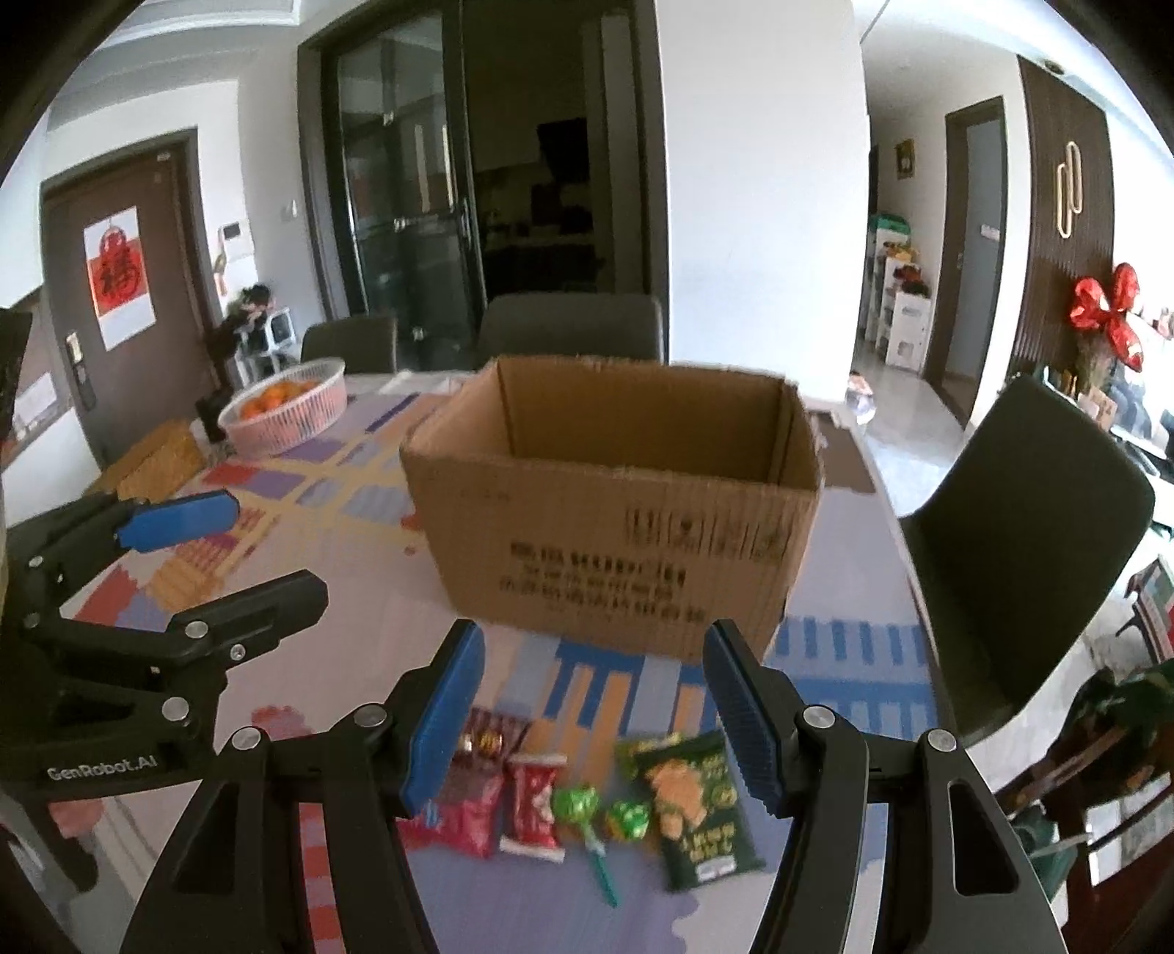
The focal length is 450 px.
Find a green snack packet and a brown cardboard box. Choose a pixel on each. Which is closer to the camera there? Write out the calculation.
Green snack packet: at (706, 846), depth ≈ 17.7 cm
Brown cardboard box: at (617, 505), depth ≈ 21.8 cm
Comparison: 17.7 < 21.8
Closer to the camera: green snack packet
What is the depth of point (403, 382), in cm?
76.9
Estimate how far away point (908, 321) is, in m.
2.537
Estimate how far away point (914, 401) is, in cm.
232.2
